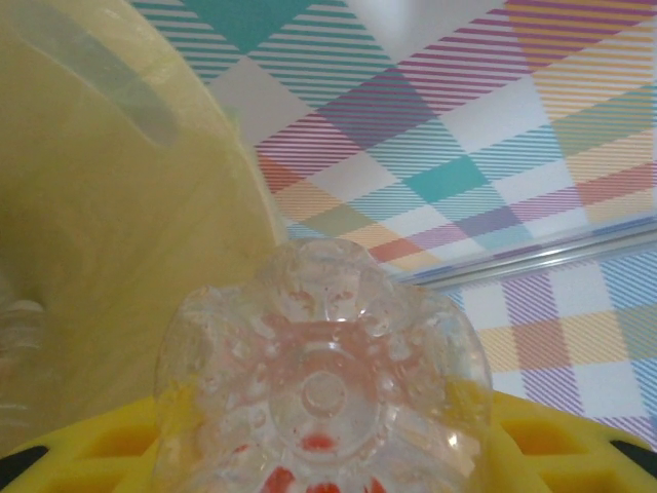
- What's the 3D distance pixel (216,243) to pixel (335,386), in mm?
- about 166 mm
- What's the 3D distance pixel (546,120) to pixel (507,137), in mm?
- about 40 mm
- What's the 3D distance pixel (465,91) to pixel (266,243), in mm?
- about 269 mm
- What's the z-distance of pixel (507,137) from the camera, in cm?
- about 44.0 cm
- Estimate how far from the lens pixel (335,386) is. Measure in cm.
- about 6.2 cm
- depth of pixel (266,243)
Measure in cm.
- about 21.2 cm
